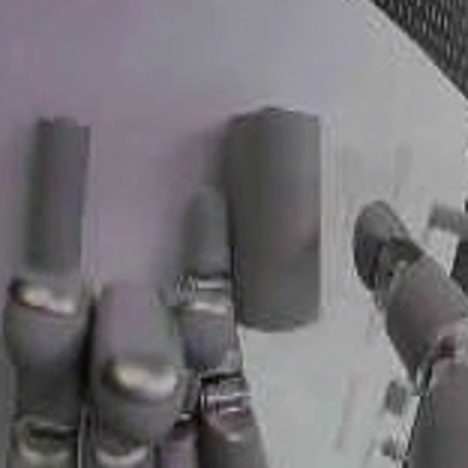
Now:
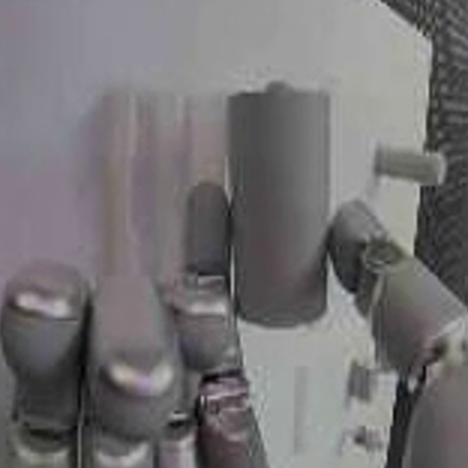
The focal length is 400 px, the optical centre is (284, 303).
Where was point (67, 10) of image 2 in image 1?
[237, 48]
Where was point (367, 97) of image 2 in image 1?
[426, 155]
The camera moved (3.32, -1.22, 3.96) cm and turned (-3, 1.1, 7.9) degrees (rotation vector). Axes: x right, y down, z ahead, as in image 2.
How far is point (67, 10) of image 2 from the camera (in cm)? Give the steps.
In image 1: (237, 48)
Lens distortion: too large to triangulate
Depth by eye ≈ 9.7 cm
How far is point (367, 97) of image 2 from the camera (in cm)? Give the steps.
In image 1: (426, 155)
Lens distortion: too large to triangulate
Depth by eye ≈ 23.0 cm
